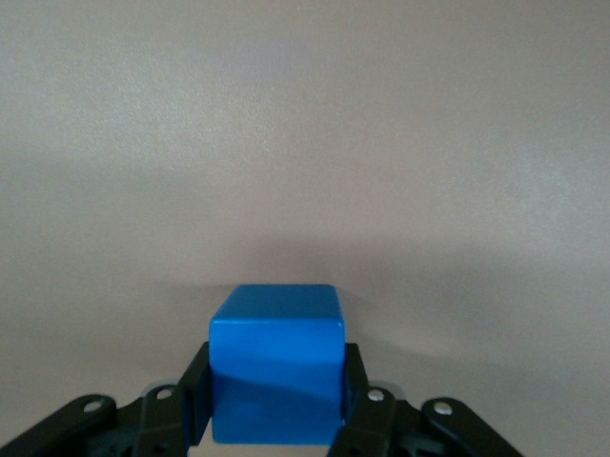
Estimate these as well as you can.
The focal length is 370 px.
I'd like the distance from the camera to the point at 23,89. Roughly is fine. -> 164 mm
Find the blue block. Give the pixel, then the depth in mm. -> 276,367, 131 mm
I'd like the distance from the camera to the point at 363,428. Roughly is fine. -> 95 mm
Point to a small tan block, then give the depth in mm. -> not in the image
